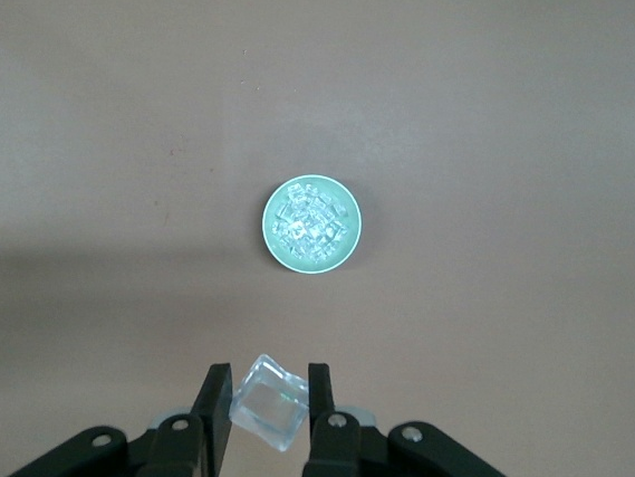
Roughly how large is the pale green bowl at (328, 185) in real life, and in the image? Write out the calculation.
Real size ≈ 13.7 cm
Edges: (311, 174), (311, 273)
Size in pixels = 273 - 174 = 99 px
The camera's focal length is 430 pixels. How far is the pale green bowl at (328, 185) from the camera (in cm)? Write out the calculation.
Depth = focal length · real size / size in pixels = 430 · 13.7 / 99 = 59.5 cm
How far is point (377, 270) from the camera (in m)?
0.652
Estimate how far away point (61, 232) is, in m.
0.624
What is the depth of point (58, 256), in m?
0.627
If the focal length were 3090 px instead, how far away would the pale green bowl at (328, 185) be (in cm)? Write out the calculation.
Depth = focal length · real size / size in pixels = 3090 · 13.7 / 99 = 427.6 cm
